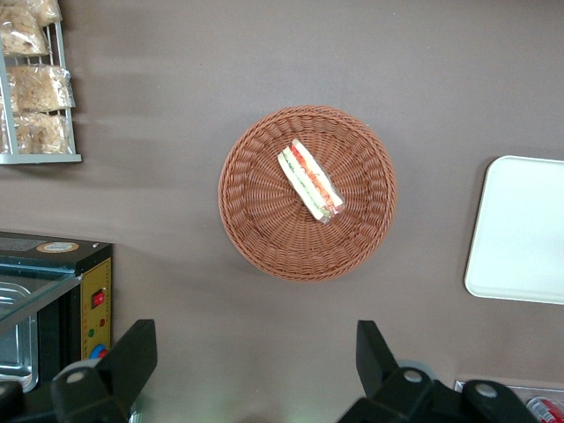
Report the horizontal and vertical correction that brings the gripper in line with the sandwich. Roughly 51 millimeters right and 45 millimeters up.
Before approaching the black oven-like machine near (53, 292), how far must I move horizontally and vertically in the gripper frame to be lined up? It's 310 millimeters left and 105 millimeters down in the gripper's frame.
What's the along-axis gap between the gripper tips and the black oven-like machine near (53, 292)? It's 301 millimeters.
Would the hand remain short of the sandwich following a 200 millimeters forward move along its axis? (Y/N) Y
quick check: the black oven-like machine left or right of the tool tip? My answer: left.
